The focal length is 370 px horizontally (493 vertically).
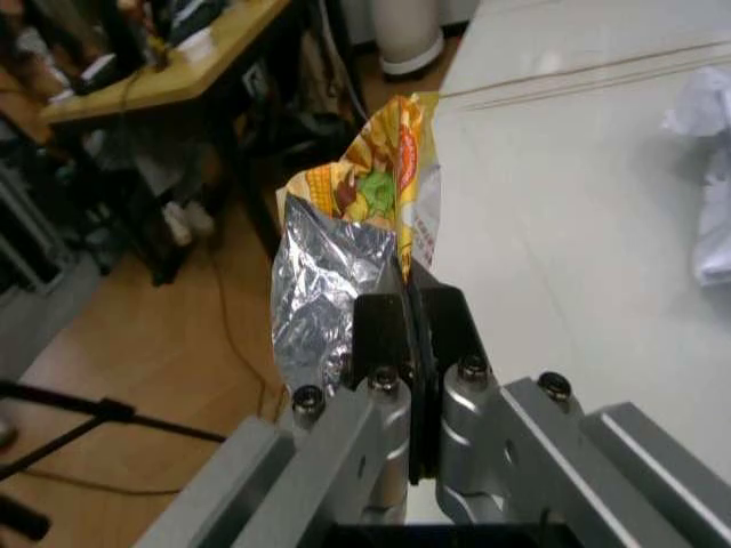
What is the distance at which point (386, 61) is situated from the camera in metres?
2.252

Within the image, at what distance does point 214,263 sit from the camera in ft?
6.141

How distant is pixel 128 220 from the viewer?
1737mm

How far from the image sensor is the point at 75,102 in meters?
1.412

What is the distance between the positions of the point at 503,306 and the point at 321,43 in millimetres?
2143

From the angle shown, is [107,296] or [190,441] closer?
[190,441]

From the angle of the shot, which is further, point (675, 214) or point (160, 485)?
point (160, 485)

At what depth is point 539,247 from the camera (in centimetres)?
28.6

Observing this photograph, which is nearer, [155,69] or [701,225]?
[701,225]

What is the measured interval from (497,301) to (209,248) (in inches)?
75.72

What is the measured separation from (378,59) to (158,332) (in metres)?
1.918

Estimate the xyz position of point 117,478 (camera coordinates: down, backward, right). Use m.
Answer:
(0.560, -1.319, -0.889)

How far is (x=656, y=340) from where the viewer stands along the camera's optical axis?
0.220 m

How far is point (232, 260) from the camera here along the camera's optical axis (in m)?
1.831

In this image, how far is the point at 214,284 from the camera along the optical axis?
1774 mm

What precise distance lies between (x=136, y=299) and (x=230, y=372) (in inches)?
32.93

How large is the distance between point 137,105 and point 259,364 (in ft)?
2.506

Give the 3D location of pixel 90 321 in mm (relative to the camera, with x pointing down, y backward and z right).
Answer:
(193, -1924, -1433)

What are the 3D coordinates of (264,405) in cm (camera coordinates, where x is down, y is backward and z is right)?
(35.0, -129.3, -34.6)

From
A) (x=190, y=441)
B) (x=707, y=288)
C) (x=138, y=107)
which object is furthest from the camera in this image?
(x=190, y=441)

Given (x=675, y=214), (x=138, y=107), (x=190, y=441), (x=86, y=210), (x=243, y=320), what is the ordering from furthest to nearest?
(x=86, y=210) → (x=243, y=320) → (x=190, y=441) → (x=138, y=107) → (x=675, y=214)

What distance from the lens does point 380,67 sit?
250.3 cm

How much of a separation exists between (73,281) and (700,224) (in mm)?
2772
